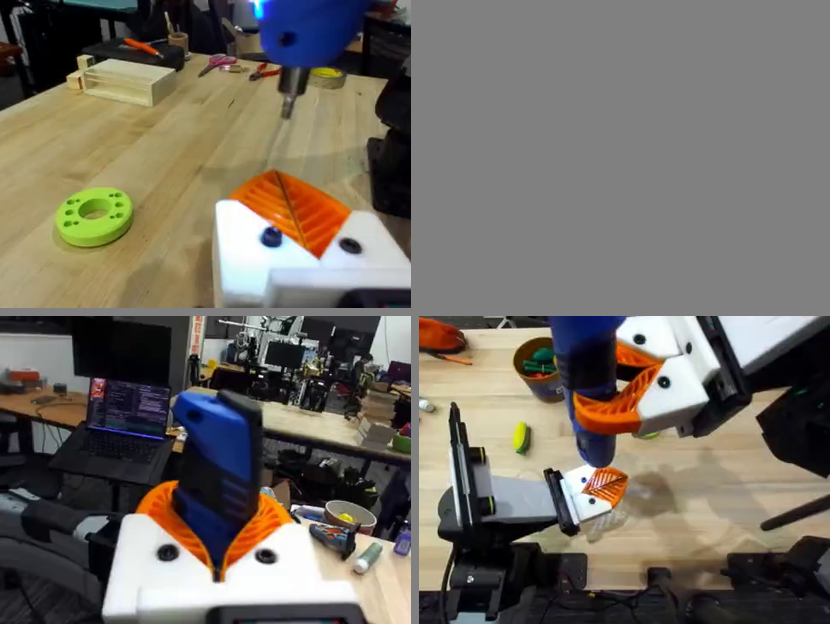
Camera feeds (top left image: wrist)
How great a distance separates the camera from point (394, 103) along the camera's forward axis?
402 mm

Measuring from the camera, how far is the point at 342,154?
531 millimetres

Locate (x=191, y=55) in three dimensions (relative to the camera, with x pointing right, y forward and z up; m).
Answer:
(-0.045, 1.002, 0.314)

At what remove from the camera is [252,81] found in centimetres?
82.0

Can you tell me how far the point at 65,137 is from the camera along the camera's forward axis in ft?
1.812

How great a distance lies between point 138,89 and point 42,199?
335 mm

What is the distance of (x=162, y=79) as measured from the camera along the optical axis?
67.9cm

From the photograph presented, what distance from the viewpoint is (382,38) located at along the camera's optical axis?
1427 millimetres

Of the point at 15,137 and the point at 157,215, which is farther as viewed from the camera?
the point at 15,137

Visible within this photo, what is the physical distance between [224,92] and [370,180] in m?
0.394

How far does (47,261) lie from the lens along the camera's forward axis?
0.331 metres

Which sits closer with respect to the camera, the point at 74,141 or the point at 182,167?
the point at 182,167

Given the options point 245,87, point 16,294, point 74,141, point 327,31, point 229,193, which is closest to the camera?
point 327,31

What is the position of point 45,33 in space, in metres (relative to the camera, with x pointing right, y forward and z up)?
(-1.014, 1.974, 0.769)

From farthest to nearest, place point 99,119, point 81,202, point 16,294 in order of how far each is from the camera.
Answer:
point 99,119
point 81,202
point 16,294

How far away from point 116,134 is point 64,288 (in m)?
0.309

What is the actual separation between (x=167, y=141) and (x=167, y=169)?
84 mm

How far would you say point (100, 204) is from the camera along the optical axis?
39.0 cm

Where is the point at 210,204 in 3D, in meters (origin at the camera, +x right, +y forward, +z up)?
(0.007, 0.416, -0.067)

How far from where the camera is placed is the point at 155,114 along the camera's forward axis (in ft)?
2.099

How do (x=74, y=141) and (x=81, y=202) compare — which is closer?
(x=81, y=202)

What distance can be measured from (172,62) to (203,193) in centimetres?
51.2

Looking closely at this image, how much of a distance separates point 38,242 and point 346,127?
555mm
